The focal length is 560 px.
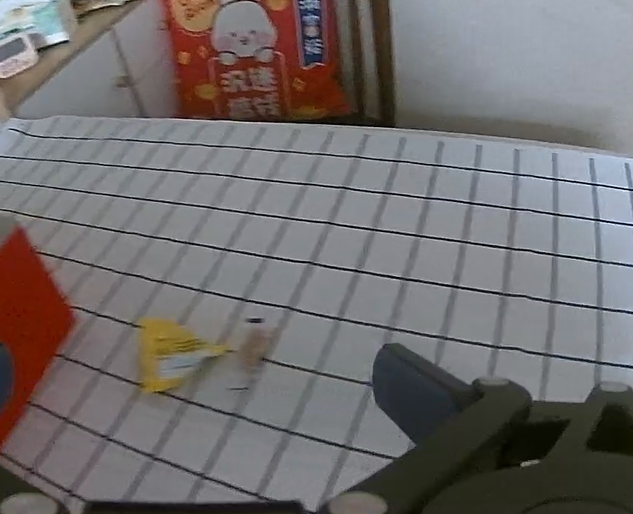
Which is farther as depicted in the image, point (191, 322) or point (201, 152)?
point (201, 152)

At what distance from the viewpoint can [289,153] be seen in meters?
0.54

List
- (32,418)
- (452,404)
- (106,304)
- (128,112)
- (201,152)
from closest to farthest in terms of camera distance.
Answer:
(452,404), (32,418), (106,304), (201,152), (128,112)

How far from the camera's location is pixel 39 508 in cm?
5.3

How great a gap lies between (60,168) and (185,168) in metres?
0.17

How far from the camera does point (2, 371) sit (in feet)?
0.34

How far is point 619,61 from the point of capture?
0.97 meters

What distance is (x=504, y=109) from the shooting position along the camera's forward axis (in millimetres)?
1129

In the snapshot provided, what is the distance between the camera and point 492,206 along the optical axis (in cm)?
45.3

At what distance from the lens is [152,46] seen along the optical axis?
1.01 m

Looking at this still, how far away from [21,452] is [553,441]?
0.36 meters

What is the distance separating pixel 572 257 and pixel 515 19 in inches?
30.13

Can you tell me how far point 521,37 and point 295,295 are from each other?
86.6 cm

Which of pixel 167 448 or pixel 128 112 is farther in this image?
pixel 128 112

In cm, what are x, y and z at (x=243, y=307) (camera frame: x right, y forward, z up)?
(-5.4, 41.0, -3.8)

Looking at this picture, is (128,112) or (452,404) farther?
(128,112)

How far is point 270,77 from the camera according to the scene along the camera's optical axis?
3.380ft

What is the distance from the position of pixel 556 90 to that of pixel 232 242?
0.90 meters

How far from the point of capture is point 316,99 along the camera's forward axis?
1070mm

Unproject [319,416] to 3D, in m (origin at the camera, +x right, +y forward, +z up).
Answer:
(0.005, 0.340, -0.099)

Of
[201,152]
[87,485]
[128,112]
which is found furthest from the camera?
[128,112]

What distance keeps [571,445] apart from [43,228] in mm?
540

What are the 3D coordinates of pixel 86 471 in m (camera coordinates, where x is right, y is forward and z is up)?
(-0.142, 0.321, -0.143)
